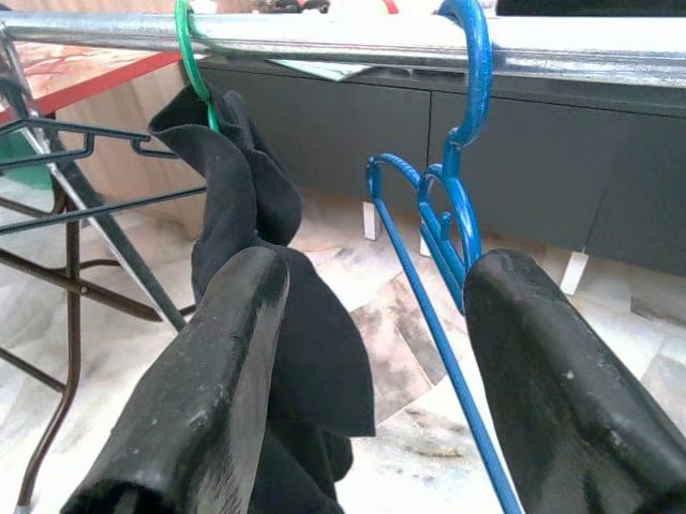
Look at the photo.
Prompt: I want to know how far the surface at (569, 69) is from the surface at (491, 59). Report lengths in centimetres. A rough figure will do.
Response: 2 centimetres

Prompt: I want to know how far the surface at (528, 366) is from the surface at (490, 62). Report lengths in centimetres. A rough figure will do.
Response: 9 centimetres

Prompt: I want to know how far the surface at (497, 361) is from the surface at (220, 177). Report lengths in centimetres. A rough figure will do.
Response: 18 centimetres

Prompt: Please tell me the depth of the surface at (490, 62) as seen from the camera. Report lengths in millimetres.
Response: 118 millimetres

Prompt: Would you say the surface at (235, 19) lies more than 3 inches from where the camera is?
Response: Yes

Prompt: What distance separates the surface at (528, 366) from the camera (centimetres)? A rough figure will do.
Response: 7 centimetres

